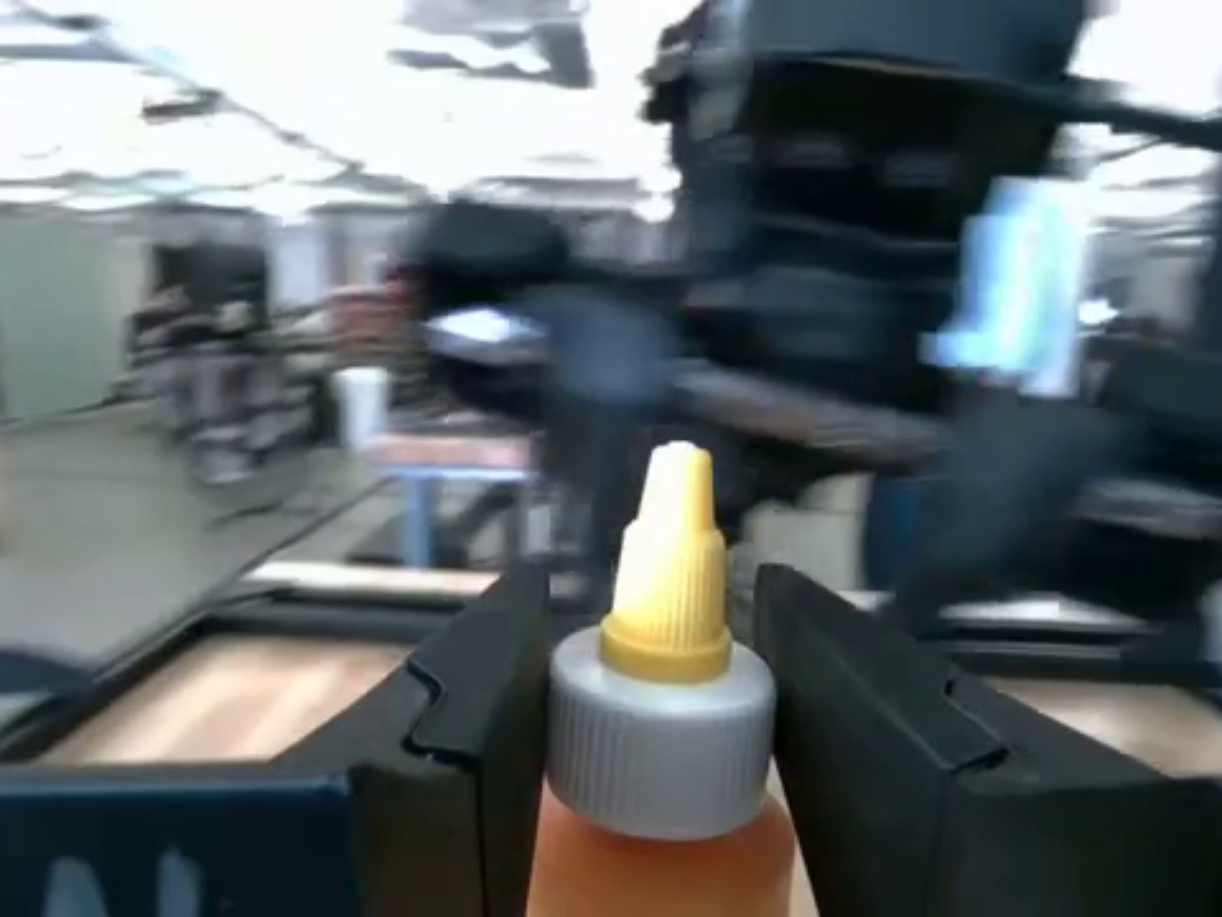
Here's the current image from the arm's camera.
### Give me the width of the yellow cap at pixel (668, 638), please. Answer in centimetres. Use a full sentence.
To grasp the yellow cap at pixel (668, 638), the gripper must open about 1.1 cm.

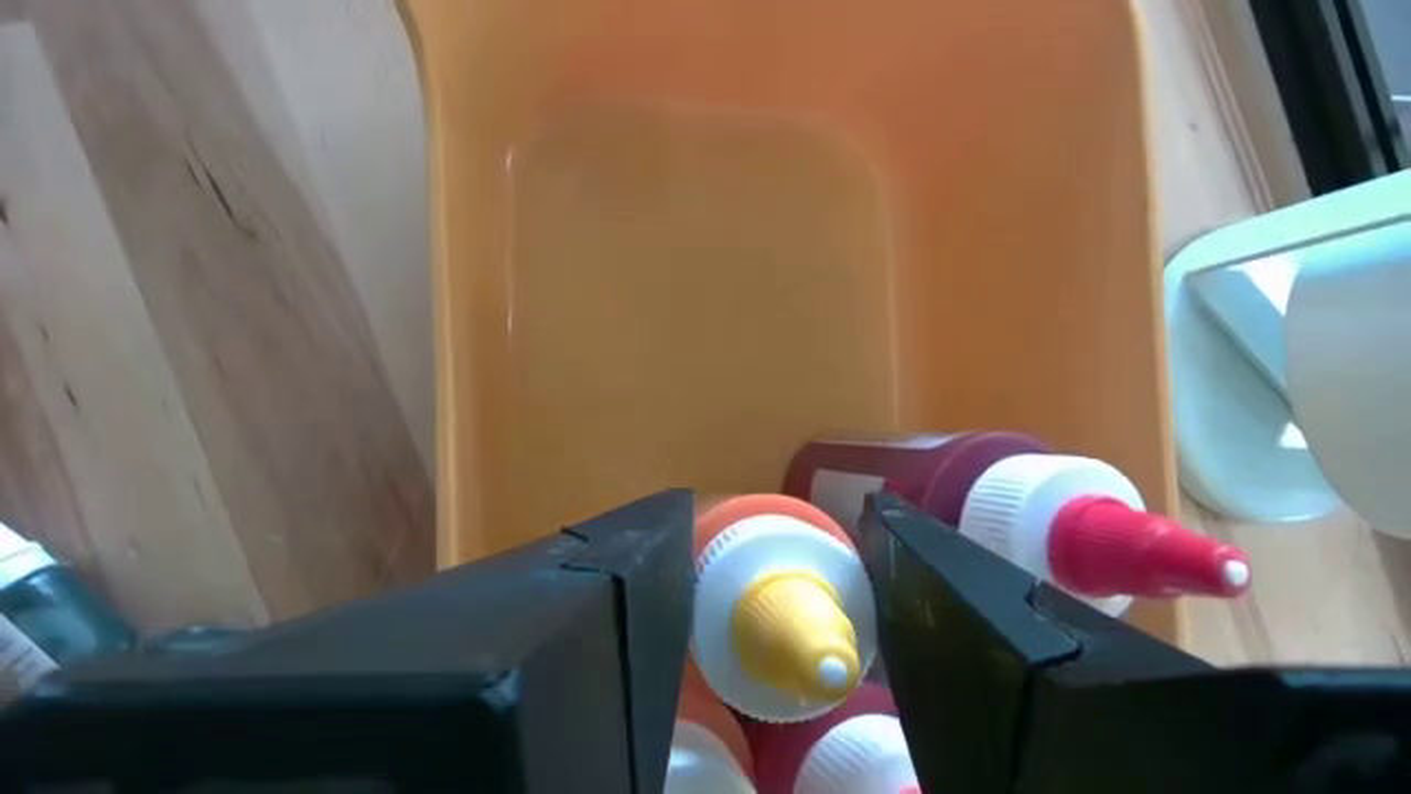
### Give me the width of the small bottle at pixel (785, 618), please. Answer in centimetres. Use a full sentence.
To grasp the small bottle at pixel (785, 618), the gripper must open about 2.4 cm.

